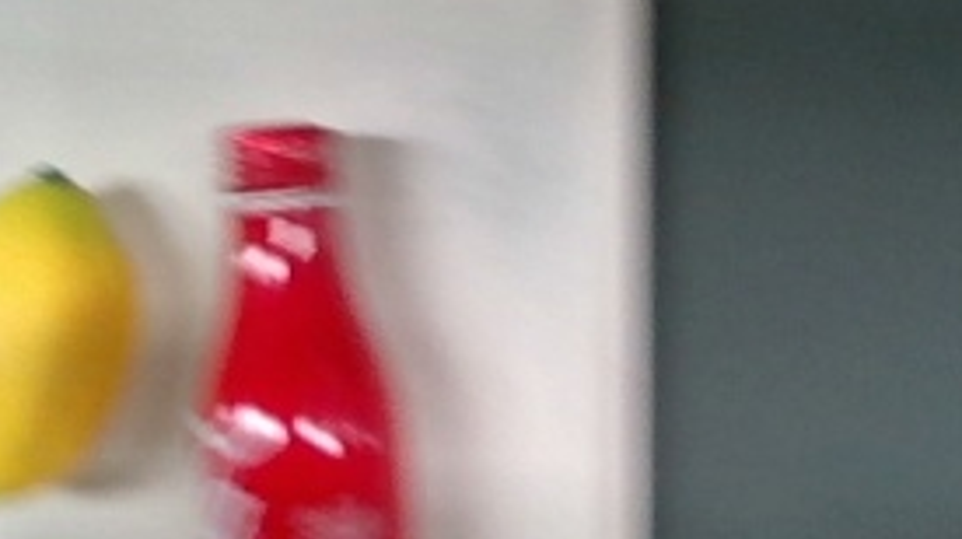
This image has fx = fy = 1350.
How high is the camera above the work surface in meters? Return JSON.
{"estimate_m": 0.377}
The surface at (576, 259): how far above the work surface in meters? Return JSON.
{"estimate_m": 0.000}
